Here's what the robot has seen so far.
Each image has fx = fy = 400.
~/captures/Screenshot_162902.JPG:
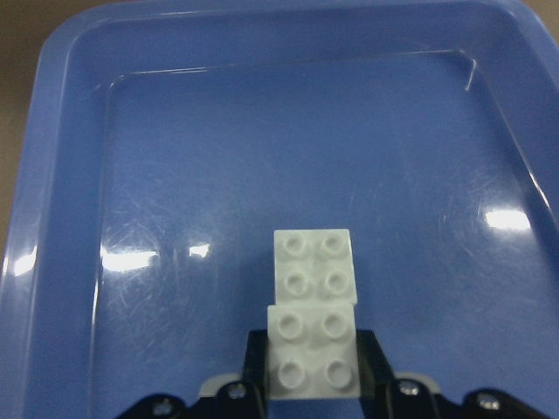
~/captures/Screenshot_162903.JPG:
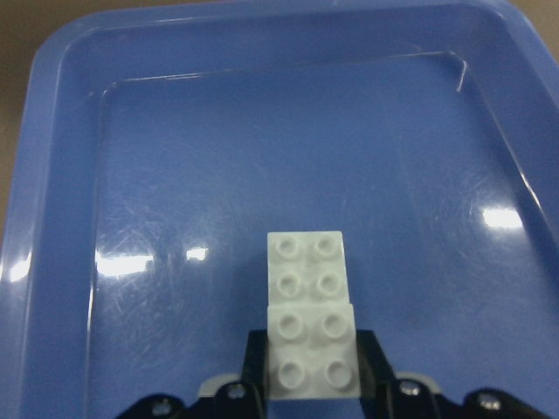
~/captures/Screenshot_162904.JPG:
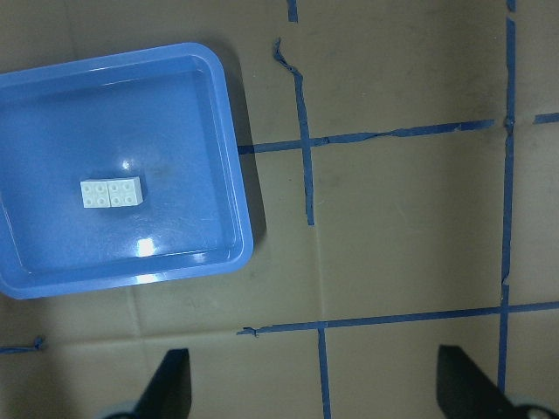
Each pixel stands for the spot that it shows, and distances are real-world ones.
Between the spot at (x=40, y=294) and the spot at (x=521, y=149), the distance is 0.610 m.
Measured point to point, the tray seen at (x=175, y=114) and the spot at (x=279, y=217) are 0.174 m apart.
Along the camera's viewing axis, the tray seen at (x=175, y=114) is 0.474 m out.
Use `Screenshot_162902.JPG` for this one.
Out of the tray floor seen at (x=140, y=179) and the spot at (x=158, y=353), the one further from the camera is the tray floor seen at (x=140, y=179).
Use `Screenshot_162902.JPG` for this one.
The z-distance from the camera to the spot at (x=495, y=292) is 0.180 m.
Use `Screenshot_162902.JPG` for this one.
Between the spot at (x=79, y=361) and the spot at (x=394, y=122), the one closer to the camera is the spot at (x=79, y=361).
